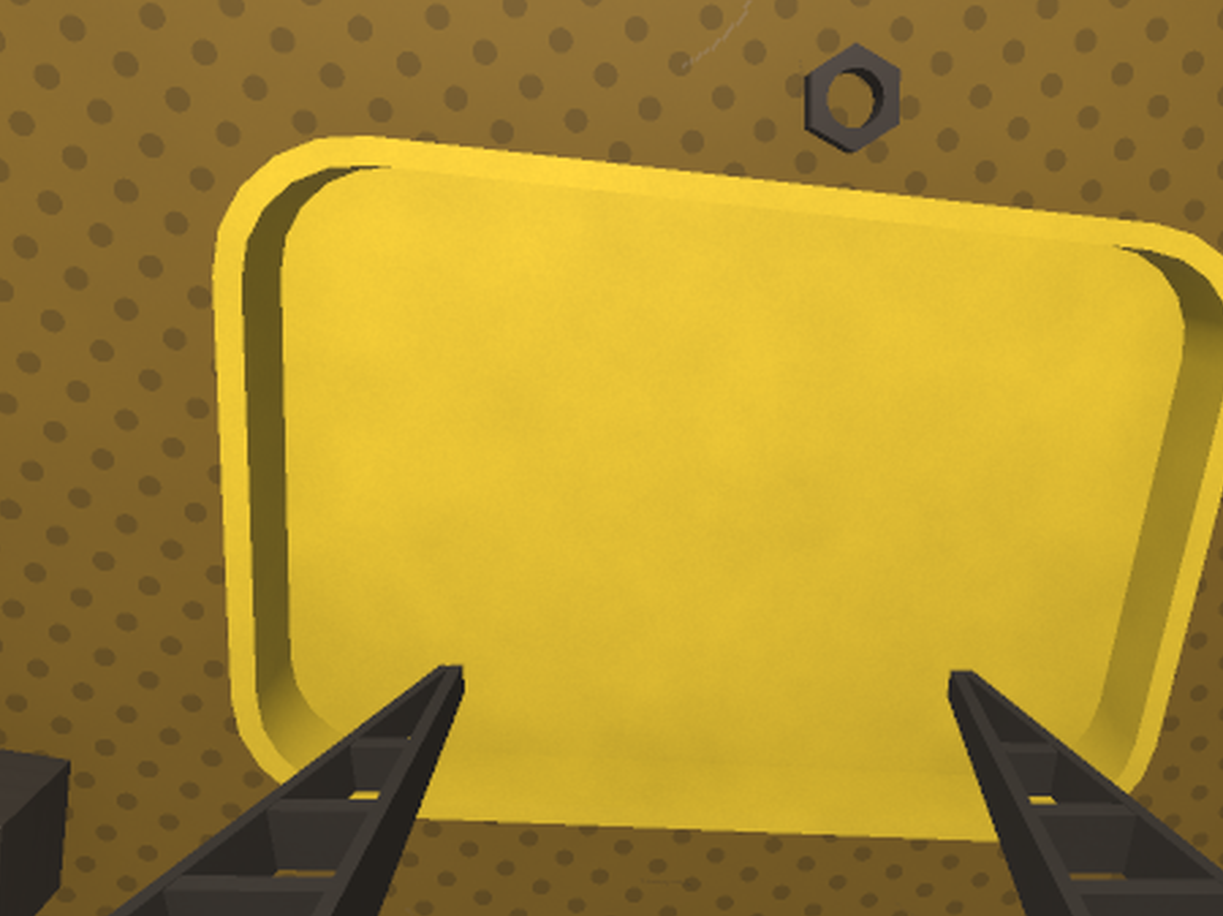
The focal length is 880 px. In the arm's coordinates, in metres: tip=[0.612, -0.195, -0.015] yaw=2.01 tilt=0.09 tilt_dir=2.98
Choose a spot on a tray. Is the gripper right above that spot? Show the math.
Tray: pixel (707, 479)
Spot straight below the gripper: (694, 523)
Error right in the picture ≈ 0.003 m
Error up in the picture ≈ 0.009 m
Picture right, in the arm's axes = (cos(yaw), sin(yaw)) = (cos(2.01), sin(2.01)) = (-0.425, 0.905)
Picture up, in the arm's axes = (-sin(yaw), cos(yaw)) = (-0.905, -0.425)
Move = error right × picture right + error up × picture up = 0.003 × (-0.425, 0.905) + 0.009 × (-0.905, -0.425) = (-0.009, -0.001) m
Target = tip + move = (0.612, -0.195) + (-0.009, -0.001) = (0.603, -0.196) m
Length of the move = √((-0.009)² + (-0.001)²) = 0.009 m
Lined up (within 0.02 m)? 0.009 < 0.02, so yes
